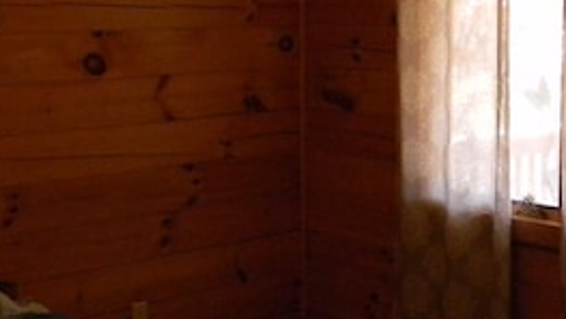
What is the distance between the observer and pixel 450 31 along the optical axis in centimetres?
359

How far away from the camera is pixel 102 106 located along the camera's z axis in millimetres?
3848

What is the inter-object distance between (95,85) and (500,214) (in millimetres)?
1468

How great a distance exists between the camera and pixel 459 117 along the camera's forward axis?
3.63 metres

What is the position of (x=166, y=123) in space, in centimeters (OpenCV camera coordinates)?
(-42, -13, 401)

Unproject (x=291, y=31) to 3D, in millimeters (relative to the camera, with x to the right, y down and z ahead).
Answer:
(37, -514, 4334)

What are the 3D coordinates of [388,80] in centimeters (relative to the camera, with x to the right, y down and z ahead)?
(40, -30, 403)

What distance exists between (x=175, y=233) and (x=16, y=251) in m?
0.62

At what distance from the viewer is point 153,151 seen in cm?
400

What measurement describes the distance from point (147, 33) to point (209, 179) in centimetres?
62

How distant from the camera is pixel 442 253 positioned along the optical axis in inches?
149

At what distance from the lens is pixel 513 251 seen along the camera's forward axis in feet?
11.8

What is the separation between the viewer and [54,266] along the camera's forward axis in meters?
3.81

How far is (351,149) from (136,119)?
850mm

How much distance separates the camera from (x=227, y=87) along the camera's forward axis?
13.7ft

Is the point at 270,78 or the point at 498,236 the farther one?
the point at 270,78

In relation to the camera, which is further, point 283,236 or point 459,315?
point 283,236

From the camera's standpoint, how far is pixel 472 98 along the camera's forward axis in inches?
142

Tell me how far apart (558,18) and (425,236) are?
91 cm

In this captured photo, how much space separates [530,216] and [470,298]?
0.36 m

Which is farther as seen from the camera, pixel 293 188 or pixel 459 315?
pixel 293 188
